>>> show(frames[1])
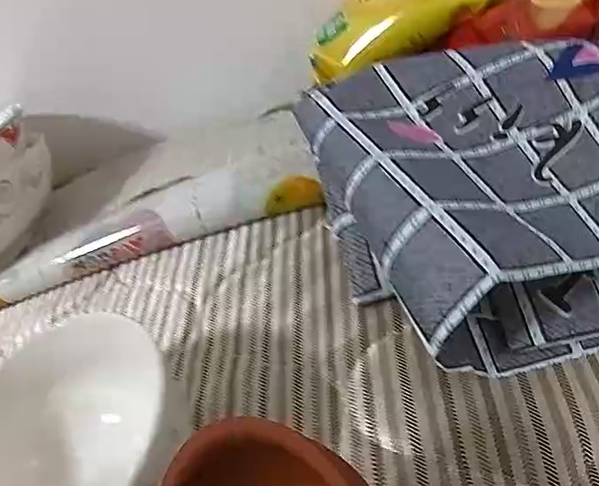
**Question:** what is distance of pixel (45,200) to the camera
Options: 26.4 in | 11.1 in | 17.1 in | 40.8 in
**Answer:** 17.1 in

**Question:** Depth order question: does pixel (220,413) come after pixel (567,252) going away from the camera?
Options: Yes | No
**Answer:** Yes

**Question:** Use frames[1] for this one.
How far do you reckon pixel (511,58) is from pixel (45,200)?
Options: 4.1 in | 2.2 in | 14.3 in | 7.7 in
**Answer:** 14.3 in

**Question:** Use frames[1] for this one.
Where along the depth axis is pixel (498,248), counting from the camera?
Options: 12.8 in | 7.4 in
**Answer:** 7.4 in

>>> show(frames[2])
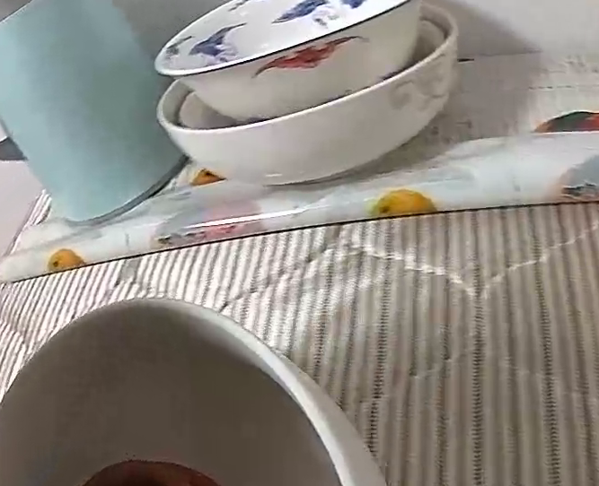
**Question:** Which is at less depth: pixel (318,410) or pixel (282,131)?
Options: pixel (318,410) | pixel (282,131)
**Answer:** pixel (318,410)

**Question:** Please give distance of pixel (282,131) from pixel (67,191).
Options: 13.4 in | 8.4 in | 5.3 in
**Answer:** 8.4 in

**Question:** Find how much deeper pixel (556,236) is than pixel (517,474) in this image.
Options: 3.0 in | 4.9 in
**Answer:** 3.0 in

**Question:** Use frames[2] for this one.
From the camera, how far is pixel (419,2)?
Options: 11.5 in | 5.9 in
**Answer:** 11.5 in

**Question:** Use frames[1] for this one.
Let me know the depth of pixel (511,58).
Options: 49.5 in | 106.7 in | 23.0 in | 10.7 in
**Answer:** 10.7 in

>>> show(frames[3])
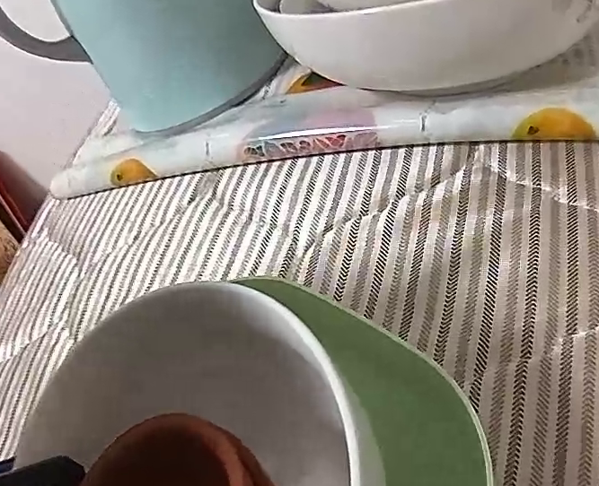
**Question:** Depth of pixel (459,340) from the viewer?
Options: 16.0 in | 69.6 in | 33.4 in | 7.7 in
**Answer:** 7.7 in

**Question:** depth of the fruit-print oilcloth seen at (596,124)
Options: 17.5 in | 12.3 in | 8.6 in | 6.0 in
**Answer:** 8.6 in

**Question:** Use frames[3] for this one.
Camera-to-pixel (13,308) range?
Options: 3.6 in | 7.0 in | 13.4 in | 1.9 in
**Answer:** 13.4 in

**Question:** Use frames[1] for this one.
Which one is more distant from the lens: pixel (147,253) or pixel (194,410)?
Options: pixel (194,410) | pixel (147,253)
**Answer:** pixel (147,253)

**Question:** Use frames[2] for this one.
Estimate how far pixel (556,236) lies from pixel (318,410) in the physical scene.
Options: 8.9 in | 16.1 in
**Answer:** 8.9 in

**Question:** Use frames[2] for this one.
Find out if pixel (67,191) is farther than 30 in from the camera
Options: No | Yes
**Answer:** No

